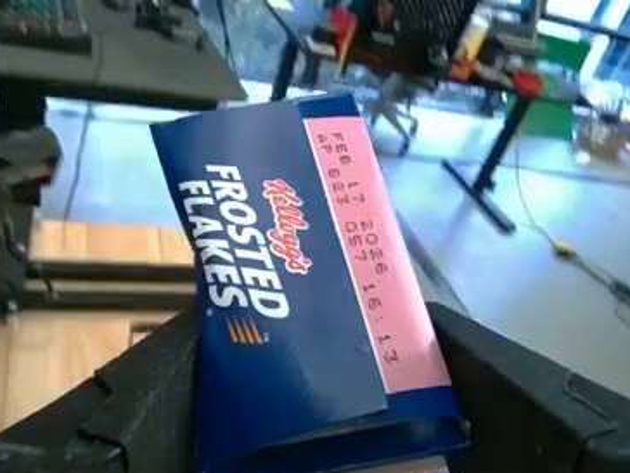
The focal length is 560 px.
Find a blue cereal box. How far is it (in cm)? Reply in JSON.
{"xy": [329, 418], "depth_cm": 8.0}
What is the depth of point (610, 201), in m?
3.827
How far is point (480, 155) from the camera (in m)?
3.818
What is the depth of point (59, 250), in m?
0.762
